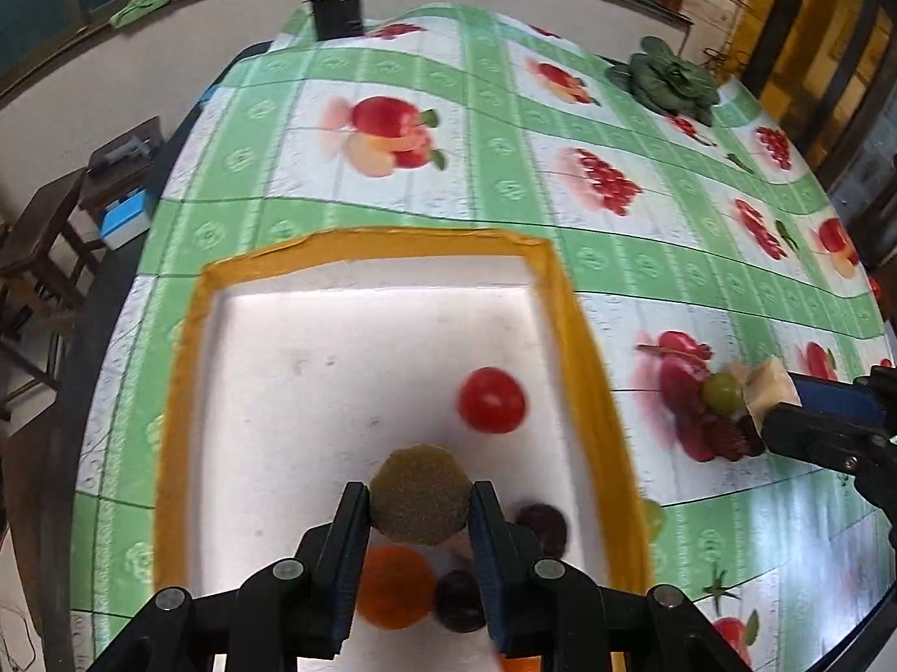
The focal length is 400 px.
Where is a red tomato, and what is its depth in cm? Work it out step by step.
Pixel: (493, 405)
Endpoints: (458, 400), (526, 400)
Size in the image = 526 - 458 = 68 px
Physical size ≈ 3.1 cm
Distance from the camera = focal length · physical size / size in the image = 400 · 3.1 / 68 = 18.2 cm
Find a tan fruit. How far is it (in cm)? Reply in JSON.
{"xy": [363, 155], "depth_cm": 24.5}
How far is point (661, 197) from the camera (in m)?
0.283
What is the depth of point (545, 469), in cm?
18.6
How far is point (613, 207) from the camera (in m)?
0.269
